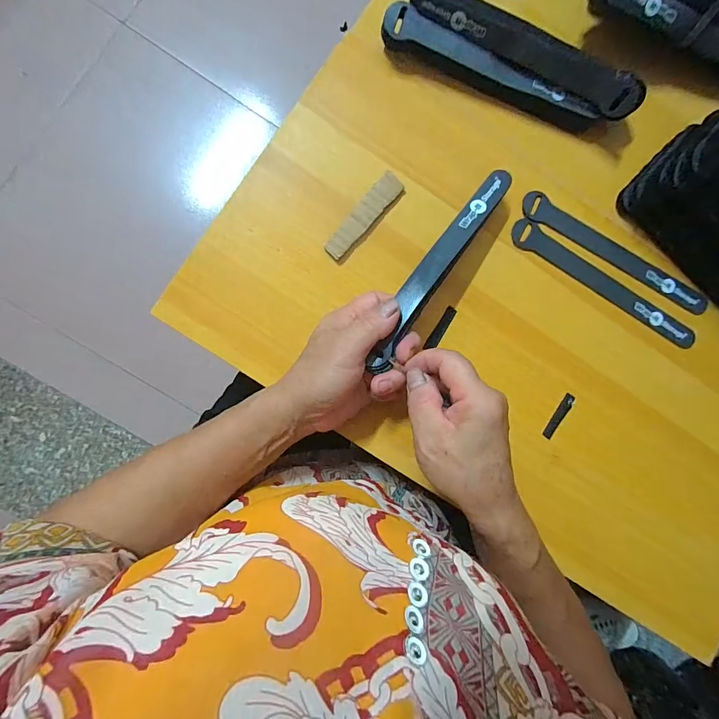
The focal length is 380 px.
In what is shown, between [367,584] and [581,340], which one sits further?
[581,340]

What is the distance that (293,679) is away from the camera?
0.513 ft

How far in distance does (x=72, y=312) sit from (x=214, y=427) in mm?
770

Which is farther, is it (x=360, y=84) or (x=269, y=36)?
(x=269, y=36)

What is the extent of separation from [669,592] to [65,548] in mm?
500

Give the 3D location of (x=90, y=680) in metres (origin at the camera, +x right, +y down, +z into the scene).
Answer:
(-0.095, 0.114, 0.144)

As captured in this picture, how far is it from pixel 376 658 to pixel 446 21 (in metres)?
0.43

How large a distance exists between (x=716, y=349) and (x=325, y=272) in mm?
366

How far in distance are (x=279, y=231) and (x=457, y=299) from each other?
0.16m

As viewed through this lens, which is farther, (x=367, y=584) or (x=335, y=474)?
(x=335, y=474)

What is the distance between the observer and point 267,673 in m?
0.15

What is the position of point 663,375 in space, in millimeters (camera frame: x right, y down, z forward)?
(285, 14, 354)

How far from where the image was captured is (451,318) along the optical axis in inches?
13.15

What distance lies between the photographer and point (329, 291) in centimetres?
32.2

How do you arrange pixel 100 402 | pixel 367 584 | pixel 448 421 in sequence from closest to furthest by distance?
pixel 367 584 → pixel 448 421 → pixel 100 402

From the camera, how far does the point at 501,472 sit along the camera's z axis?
0.24 m

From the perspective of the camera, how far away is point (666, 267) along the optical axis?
348mm

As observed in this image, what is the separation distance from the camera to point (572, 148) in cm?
33.6

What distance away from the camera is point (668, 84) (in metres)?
0.34

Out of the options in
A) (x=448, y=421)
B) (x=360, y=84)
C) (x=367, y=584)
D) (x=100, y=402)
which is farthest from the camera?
(x=100, y=402)

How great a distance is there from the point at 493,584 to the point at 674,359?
28.2 centimetres

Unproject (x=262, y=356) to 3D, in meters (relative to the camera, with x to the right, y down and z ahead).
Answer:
(-0.079, -0.003, 0.316)

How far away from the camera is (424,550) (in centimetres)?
22.9
